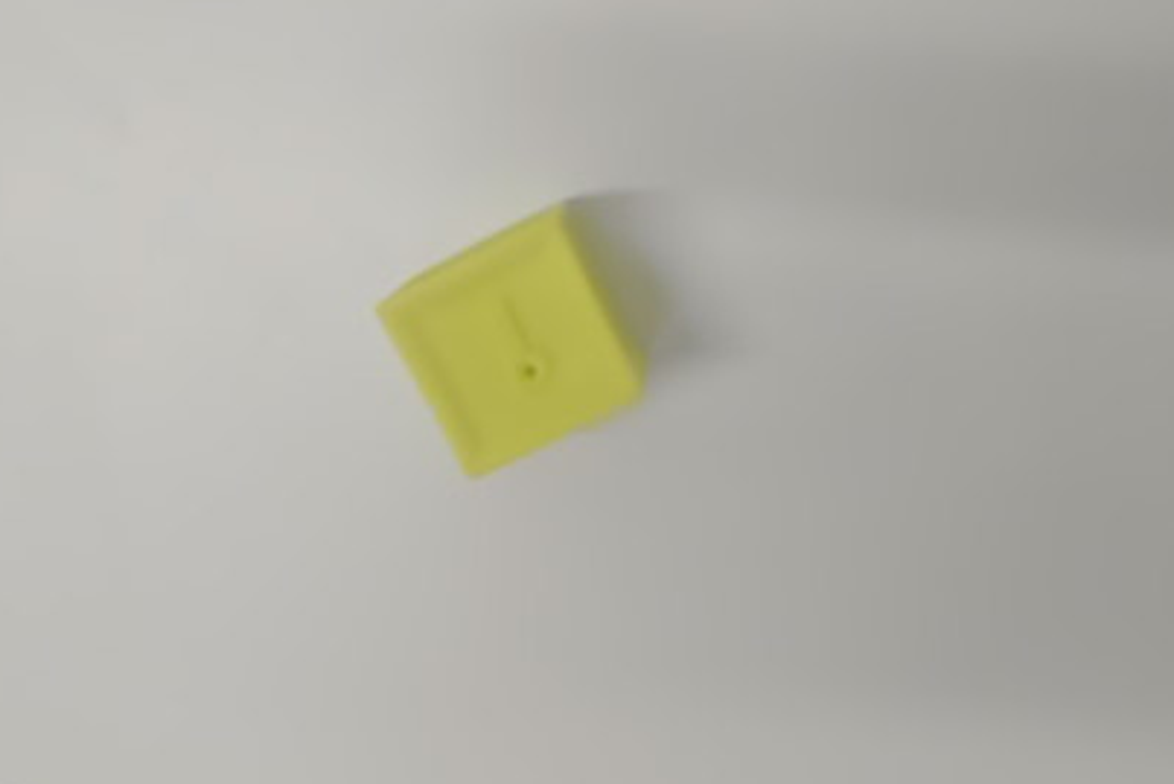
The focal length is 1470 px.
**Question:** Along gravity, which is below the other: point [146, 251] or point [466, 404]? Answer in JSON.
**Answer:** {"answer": "point [146, 251]"}

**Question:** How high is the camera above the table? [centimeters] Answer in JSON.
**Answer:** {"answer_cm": 43.8}

